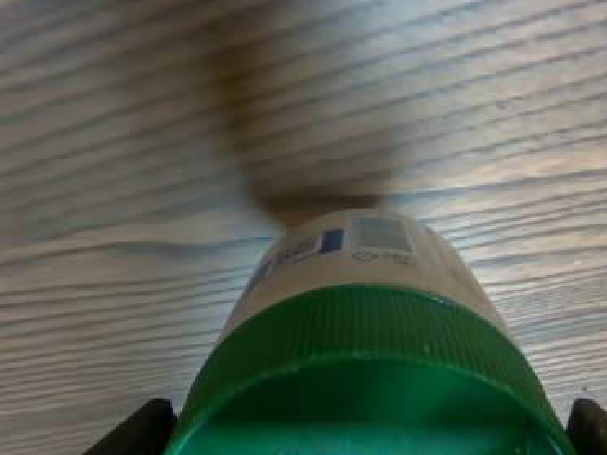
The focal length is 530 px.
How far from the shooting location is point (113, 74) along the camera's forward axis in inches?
6.28

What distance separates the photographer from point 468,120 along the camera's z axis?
6.66 inches

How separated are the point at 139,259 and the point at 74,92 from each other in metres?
0.06

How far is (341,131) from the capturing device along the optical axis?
0.17 metres

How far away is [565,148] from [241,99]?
0.356 feet

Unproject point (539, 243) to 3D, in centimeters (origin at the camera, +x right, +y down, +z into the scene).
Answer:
(8.7, 0.6, 19.1)

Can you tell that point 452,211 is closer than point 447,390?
No

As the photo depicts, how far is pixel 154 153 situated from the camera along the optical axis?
0.560 feet

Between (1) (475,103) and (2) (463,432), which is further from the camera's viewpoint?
(1) (475,103)

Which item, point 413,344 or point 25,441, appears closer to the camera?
point 413,344

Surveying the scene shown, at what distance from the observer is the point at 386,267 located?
0.320ft

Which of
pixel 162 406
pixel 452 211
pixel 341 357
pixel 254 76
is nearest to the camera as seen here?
pixel 341 357

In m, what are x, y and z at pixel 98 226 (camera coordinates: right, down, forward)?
(-0.067, 0.000, 0.181)

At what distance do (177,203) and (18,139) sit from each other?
0.163ft

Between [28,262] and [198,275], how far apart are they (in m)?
0.06

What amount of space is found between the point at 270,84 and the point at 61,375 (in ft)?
0.45

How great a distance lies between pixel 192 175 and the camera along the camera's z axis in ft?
0.57

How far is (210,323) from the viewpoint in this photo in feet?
0.66

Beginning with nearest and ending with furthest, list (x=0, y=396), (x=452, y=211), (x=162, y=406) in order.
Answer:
(x=162, y=406), (x=452, y=211), (x=0, y=396)

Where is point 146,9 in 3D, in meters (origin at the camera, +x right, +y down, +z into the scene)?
(-0.043, -0.060, 0.152)

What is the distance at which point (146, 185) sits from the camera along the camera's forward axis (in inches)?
6.90

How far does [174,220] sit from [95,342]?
0.06 meters

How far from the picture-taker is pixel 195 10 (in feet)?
0.50
